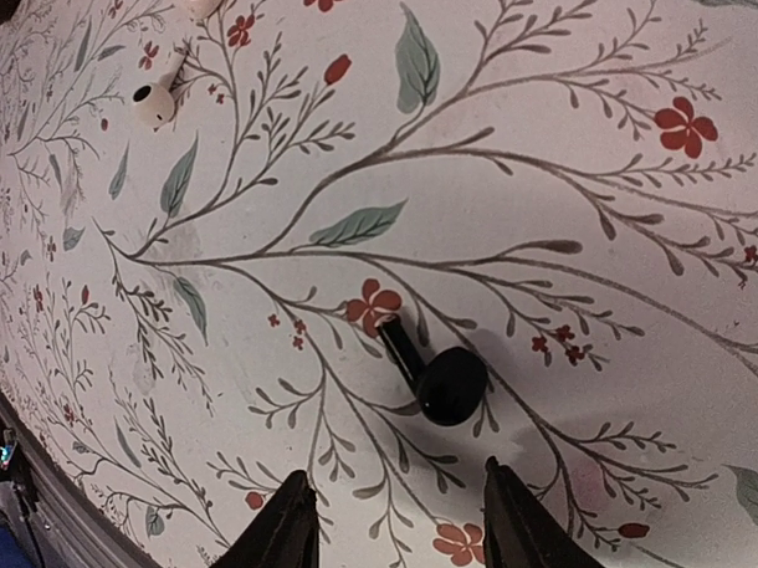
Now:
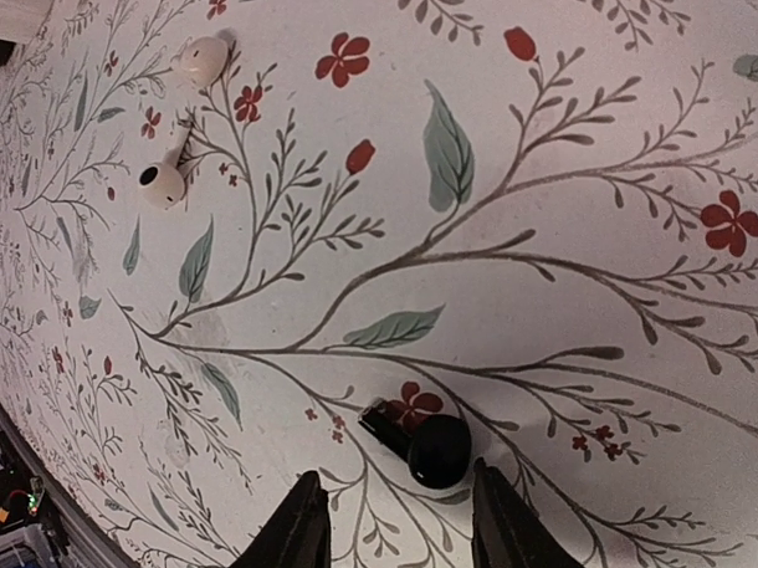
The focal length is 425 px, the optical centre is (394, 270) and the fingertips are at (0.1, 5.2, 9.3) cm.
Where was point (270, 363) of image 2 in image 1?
[238, 270]
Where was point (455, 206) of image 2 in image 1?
[420, 108]
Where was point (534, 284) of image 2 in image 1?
[493, 177]
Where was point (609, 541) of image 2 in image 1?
[573, 462]
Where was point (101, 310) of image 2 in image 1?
[83, 239]
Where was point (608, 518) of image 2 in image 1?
[571, 435]
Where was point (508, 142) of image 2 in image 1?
[472, 52]
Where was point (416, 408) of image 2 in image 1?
[376, 306]
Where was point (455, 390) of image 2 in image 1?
[414, 287]
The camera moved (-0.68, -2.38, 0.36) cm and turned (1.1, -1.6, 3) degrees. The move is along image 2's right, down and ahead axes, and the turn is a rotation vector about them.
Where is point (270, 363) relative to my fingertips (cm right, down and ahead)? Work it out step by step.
In image 1: (238, 270)
Lens distortion: small
Corrected for the turn = (238, 270) rotated by (-1.1, 1.6, -3) degrees = (252, 286)
Shift in y = 286 - 363 = -77 px
Pixels from centre = 286 - 270 = 16 px
Depth = (focal length · move down - pixels from centre · move ahead) / shift = (425 · (-2.38) - 16 · 0.36) / (-77) = (-1011.5 - 5.76) / (-77) = -1017.26 / (-77) = 13.2 cm
Right of the camera ≈ -4.0 cm
Down from the camera ≈ 3.0 cm
From the fingertips = (right, down, depth) - fingertips = (-4.0, 3.0, 13.2) - (0.1, 5.2, 9.3) = (-4.1, -2.2, 3.9) cm
Between the fingers? no
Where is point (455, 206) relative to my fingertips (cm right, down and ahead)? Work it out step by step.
In image 1: (420, 108)
Lens distortion: too large to triangulate
Depth by eye ≈ 9.7 cm
Right of the camera = (x - centre x) · depth / focal length = (455 - 394) · 9.7 / 425 = 1.4 cm
Down from the camera = (y - centre y) · depth / focal length = (206 - 270) · 9.7 / 425 = -1.5 cm
From the fingertips = (right, down, depth) - fingertips = (1.4, -1.5, 9.7) - (0.1, 5.2, 9.3) = (1.3, -6.7, 0.4) cm
Between the fingers? no
